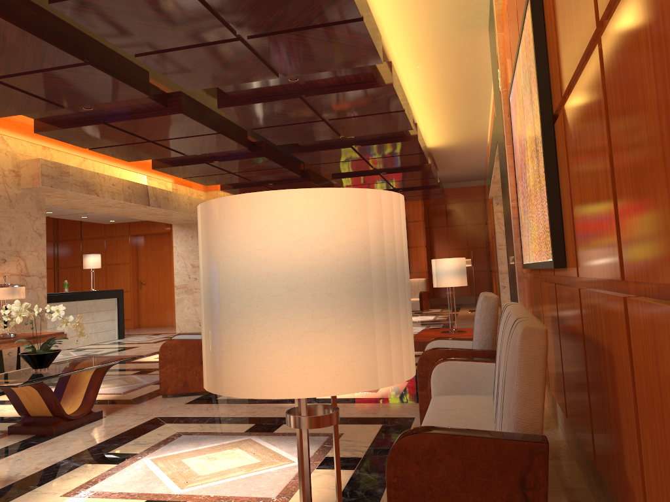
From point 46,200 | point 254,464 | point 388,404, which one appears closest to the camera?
point 254,464

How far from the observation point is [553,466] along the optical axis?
131 inches

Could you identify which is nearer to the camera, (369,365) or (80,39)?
(369,365)

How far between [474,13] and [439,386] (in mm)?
4913

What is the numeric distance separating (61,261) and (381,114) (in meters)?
13.0

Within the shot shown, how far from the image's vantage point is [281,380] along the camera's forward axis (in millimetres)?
767

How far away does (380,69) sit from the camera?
21.8 ft

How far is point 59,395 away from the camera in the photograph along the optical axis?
208 inches

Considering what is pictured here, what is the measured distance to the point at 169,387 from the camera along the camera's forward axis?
597cm

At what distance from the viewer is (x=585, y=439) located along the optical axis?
8.74 feet

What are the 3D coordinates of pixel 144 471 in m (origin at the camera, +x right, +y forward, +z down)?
(-1.19, 3.64, 1.53)

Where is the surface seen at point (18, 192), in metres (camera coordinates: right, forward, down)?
(-4.70, 8.62, -0.53)

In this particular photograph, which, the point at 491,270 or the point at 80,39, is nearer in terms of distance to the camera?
the point at 80,39

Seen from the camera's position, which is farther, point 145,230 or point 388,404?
point 145,230

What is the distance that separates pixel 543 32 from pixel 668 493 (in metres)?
2.21

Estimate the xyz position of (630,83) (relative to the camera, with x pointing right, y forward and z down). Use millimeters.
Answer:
(771, 1513, -376)

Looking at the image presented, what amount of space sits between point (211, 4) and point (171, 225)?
1250 centimetres

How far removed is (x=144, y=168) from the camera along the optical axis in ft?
39.4

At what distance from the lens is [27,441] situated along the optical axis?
4.55 metres

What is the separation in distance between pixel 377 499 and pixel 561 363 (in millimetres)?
1273

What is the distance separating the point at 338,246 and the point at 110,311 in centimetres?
1347

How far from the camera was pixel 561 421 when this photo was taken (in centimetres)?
387

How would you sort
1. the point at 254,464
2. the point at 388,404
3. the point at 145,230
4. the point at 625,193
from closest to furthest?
the point at 625,193 < the point at 254,464 < the point at 388,404 < the point at 145,230
